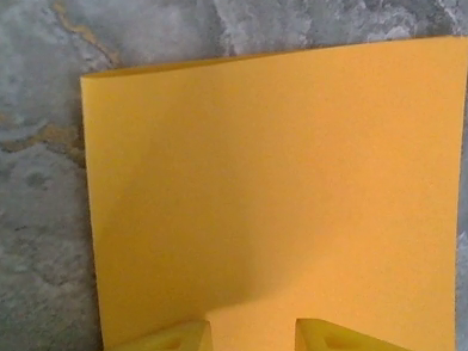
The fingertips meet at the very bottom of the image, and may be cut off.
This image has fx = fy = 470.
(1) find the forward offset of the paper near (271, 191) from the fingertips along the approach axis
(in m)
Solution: About 0.010 meters.
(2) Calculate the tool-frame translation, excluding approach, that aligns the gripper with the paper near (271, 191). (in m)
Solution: 0.004 meters right; 0.029 meters up.
